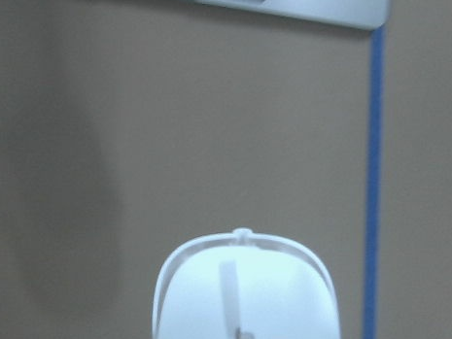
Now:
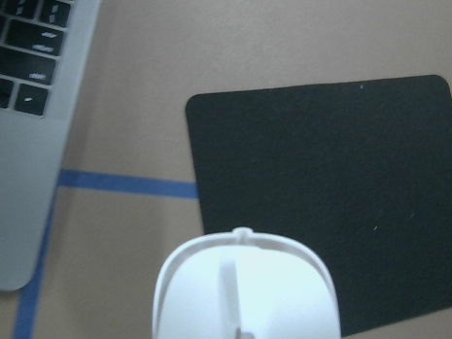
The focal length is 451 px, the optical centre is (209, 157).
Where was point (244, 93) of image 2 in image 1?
out of view
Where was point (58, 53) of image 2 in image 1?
out of view
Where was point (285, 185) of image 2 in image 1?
out of view
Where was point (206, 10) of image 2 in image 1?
out of view
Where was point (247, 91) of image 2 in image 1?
out of view
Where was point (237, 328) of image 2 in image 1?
moved
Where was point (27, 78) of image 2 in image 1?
out of view
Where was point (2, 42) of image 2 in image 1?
out of view
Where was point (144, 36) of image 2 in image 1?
out of view
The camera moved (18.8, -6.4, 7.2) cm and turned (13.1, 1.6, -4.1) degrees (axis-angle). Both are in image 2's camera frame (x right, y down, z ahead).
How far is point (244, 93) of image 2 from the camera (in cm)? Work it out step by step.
In image 1: out of view, so can't triangulate
Depth by eye ≈ 29.7 cm
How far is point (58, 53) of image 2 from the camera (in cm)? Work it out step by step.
In image 1: out of view, so can't triangulate
Depth by eye ≈ 26.5 cm
